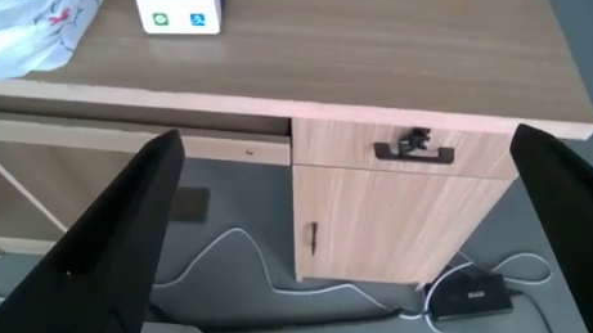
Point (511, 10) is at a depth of 57.8 centimetres.
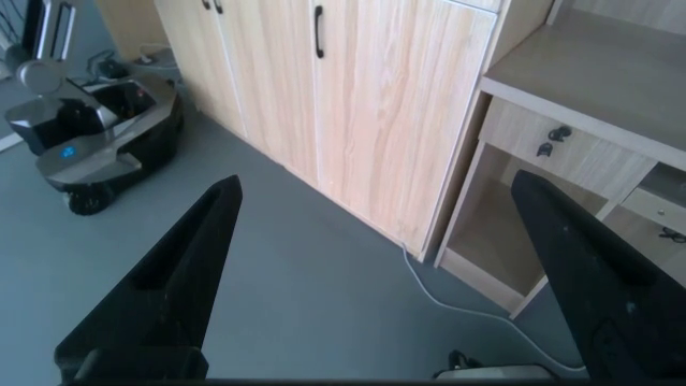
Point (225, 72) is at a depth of 110.5 centimetres.
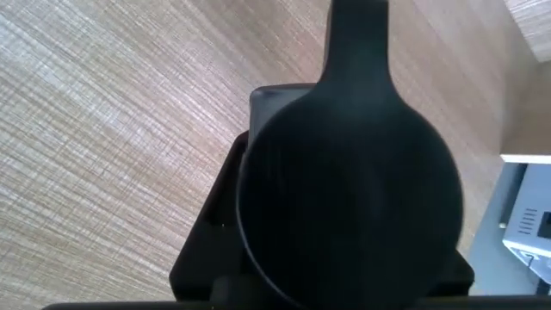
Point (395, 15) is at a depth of 24.6 centimetres.
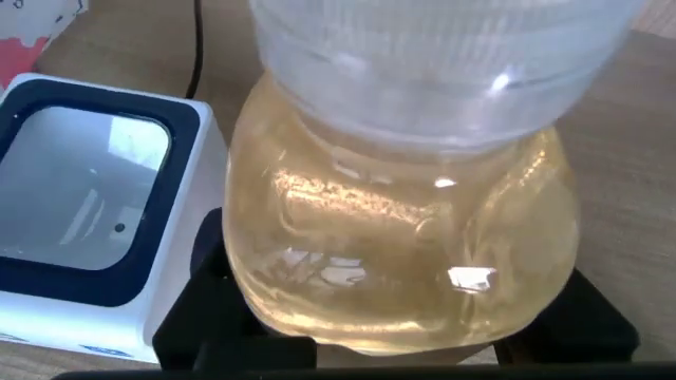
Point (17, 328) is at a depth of 12.5 centimetres.
